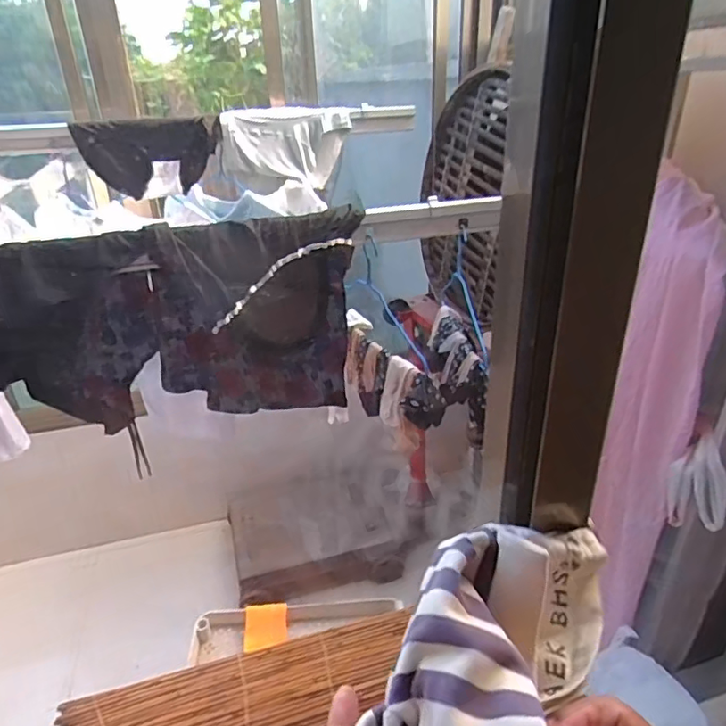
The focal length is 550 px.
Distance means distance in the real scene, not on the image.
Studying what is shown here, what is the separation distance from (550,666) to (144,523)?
2.401m

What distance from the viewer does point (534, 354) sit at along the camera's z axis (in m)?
0.307

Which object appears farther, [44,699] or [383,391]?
[44,699]

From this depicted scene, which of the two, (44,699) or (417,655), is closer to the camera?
(417,655)

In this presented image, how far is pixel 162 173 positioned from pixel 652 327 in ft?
3.932

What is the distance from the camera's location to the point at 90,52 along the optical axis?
1.750 metres

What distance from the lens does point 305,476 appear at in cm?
232.8

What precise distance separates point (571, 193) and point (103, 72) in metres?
1.985

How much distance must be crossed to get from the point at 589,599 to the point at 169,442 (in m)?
2.374

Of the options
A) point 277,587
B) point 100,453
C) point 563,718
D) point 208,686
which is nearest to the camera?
point 563,718

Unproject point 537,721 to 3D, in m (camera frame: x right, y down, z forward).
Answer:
(0.075, 0.154, 0.234)

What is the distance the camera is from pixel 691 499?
912 mm

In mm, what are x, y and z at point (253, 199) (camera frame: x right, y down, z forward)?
(-293, -439, 1466)

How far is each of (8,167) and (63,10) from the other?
0.810 m

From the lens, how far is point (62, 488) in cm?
230.3

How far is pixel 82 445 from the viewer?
2329 mm

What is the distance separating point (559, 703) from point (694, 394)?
77.7 centimetres

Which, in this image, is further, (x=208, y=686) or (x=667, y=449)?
(x=667, y=449)

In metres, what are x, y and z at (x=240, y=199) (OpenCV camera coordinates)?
(-0.331, -0.442, 1.476)

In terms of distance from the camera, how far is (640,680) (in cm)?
86.6

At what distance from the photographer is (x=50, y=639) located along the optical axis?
7.171 feet

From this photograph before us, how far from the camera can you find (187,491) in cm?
247.1

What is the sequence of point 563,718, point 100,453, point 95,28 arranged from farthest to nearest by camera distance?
point 100,453
point 95,28
point 563,718
